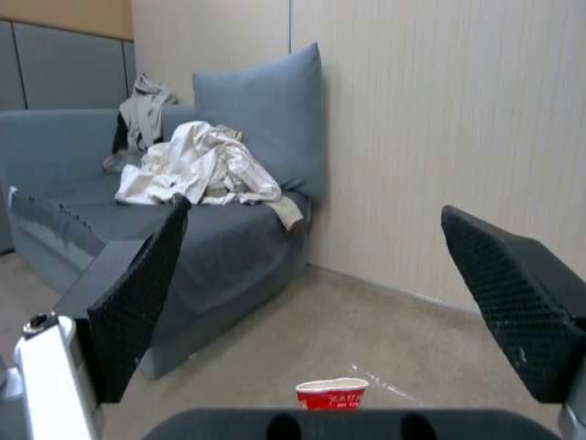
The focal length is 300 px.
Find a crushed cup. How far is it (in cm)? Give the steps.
Location: (331, 393)
Opposite edges: (296, 393), (363, 393)
Size in the image = 363 - 296 = 67 px
Actual size ~ 14.3 cm
Distance = focal length * actual size / size in the image = 300 * 14.3 / 67 = 64.0 cm
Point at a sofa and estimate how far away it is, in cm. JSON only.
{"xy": [232, 245], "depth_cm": 87.6}
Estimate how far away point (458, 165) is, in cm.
94.3
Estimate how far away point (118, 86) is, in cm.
182.4
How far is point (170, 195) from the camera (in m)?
1.011
